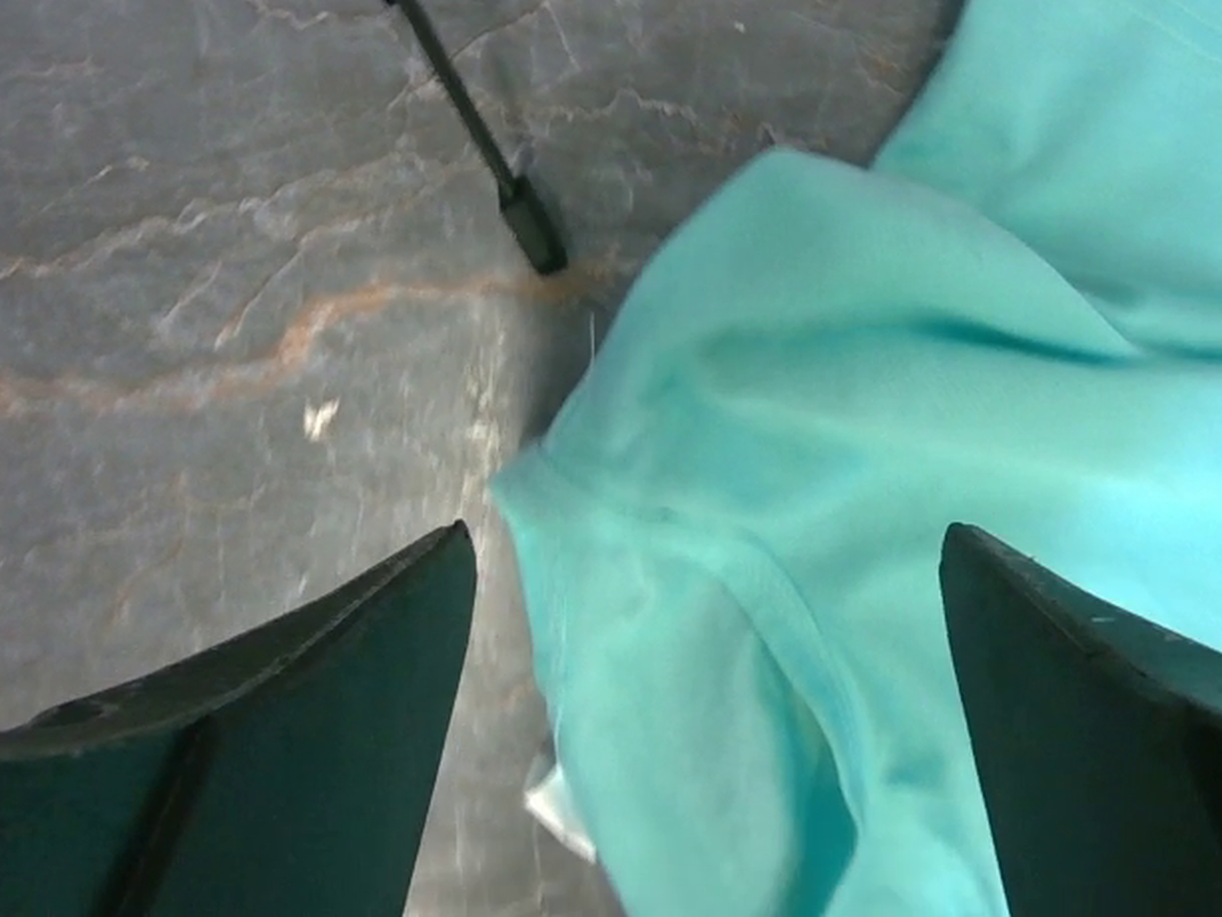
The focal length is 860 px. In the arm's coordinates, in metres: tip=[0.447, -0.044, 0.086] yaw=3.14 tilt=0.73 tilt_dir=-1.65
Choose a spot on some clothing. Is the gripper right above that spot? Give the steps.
Clothing: at (1077, 333)
Where the gripper would land: (692, 477)
Offset right in the image: about 0.094 m
Offset up in the image: about 0.034 m
Image right, in the arm's axes = (cos(yaw), sin(yaw)) = (cos(3.14), sin(3.14)) = (-1.000, 0.002)
Image up, in the arm's axes = (-sin(yaw), cos(yaw)) = (-0.002, -1.000)
Move = offset right * image right + offset up * image up = 0.094 * (-1.000, 0.002) + 0.034 * (-0.002, -1.000) = (-0.094, -0.034) m
New position = tip + move = (0.447, -0.044) + (-0.094, -0.034) = (0.353, -0.078) m
Length of the move = sqrt((-0.094)^2 + (-0.034)^2) = 0.100 m
Lined up (within 0.02 m)? 0.100 >= 0.02, so no
